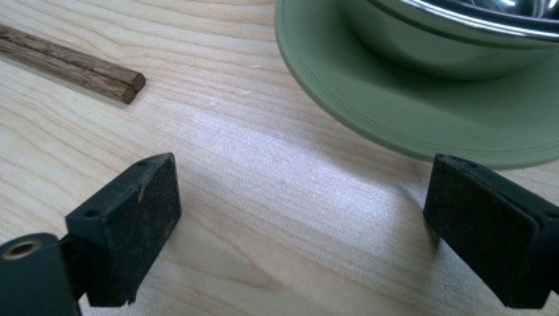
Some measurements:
1. What's the z-distance of the spot at column 336, row 159 from the camera in cm?
It's roughly 10.8 cm from the lens.
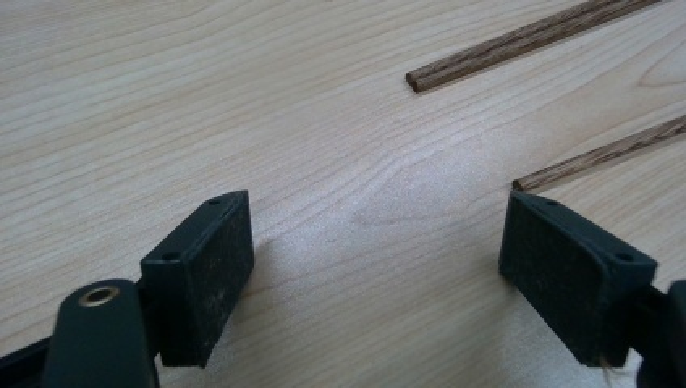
2. What's the z-distance of the spot at column 271, row 251 from the camera in cm?
It's roughly 13.6 cm from the lens.
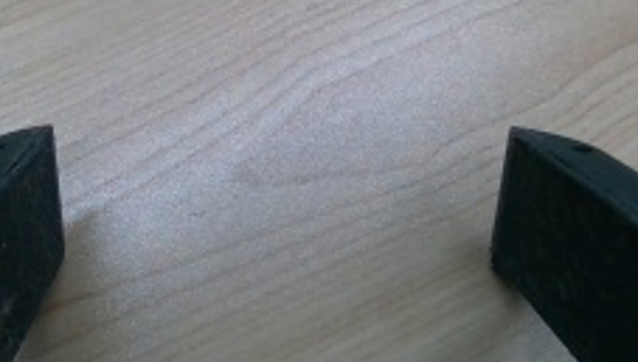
3. What's the z-distance of the spot at column 245, row 7 from the camera in cm?
It's roughly 15.9 cm from the lens.
